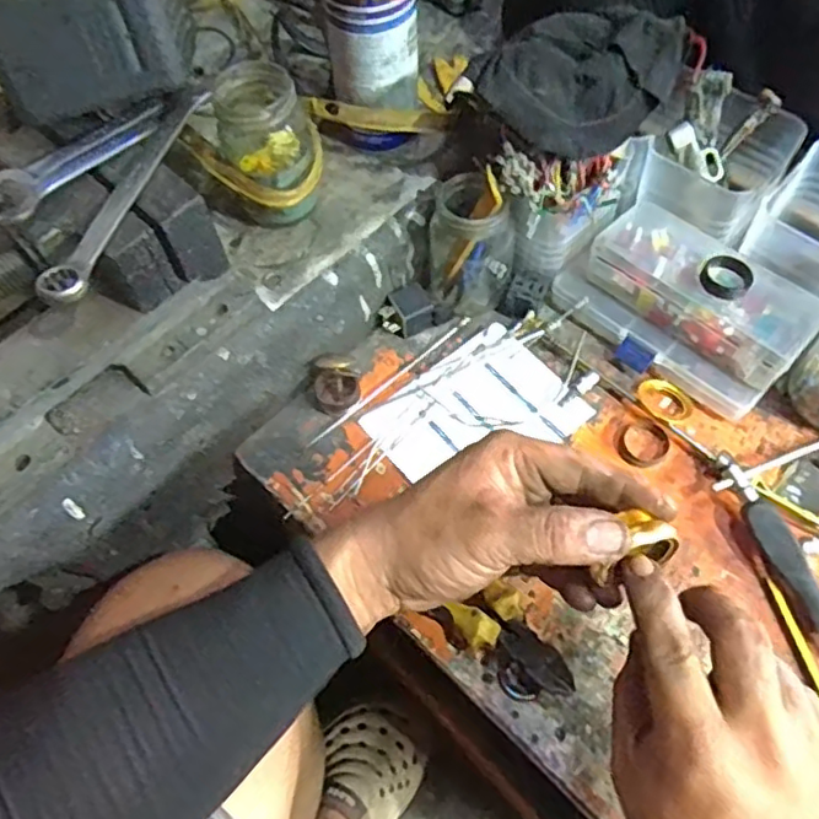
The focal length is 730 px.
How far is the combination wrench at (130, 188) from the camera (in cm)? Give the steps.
Edges: (209, 86), (46, 303)
Actual span across the line of sight ≈ 16.9 cm
Span in the image = √((209 - 46)² + (303 - 86)²) = 271 px
Depth = focal length · actual span / span in the image = 730 · 16.9 / 271 = 45.5 cm
